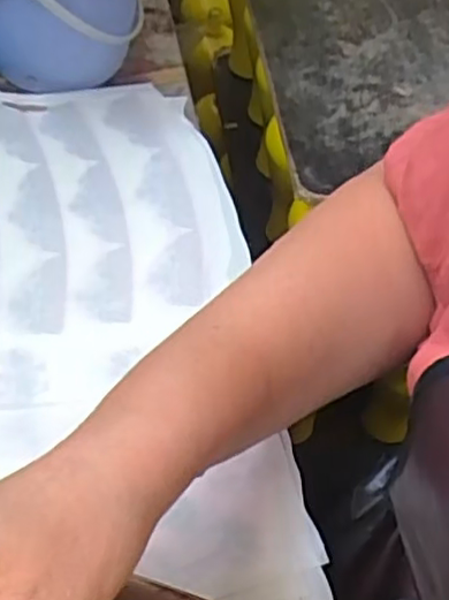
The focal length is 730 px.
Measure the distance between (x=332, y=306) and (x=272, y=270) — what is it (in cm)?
3.1

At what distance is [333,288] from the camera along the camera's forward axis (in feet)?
1.05

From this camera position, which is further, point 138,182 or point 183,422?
point 138,182

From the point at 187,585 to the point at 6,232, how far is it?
0.885 feet

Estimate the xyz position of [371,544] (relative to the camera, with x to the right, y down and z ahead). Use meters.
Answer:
(0.074, 0.124, 0.365)

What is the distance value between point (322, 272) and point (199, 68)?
107.2 centimetres

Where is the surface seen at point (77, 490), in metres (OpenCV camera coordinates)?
(-0.047, 0.061, 0.226)

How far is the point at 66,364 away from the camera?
414 millimetres

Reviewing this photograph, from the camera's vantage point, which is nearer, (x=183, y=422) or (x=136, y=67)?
(x=183, y=422)

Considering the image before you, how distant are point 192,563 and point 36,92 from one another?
0.40 meters

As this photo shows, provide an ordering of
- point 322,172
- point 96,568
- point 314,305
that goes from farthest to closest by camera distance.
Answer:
point 322,172 → point 314,305 → point 96,568

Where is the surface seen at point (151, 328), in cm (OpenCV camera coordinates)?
(-4.4, 1.8, 43.4)

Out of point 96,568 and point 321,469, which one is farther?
point 321,469

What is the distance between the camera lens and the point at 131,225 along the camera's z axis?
50.3 centimetres

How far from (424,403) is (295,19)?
67.2 centimetres

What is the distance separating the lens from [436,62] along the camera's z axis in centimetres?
79.4

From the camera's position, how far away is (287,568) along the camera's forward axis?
0.35 m

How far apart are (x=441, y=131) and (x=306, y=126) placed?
15.07 inches

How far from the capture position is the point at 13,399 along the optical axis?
39.5 cm

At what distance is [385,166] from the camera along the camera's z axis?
372 millimetres

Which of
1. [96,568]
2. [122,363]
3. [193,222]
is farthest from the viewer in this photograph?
[193,222]

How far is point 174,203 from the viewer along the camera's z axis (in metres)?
0.52

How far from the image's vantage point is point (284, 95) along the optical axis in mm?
737
